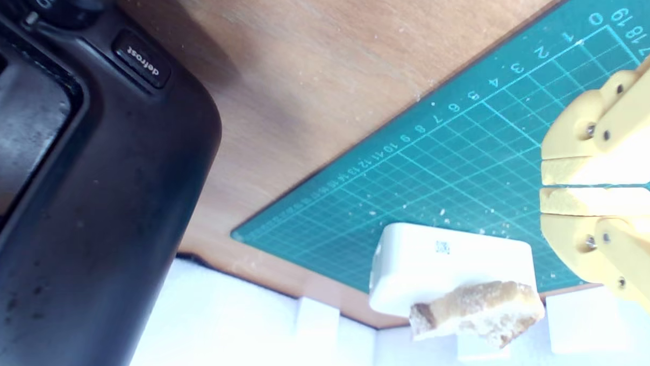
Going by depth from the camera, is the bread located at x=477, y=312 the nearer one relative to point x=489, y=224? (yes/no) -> Yes.
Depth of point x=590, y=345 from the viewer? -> 43.2 cm.
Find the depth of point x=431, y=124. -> 28.6 cm.
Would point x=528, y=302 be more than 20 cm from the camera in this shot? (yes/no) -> Yes.
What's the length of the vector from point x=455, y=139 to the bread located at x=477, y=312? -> 14.6 cm.
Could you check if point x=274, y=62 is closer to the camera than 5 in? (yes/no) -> No.
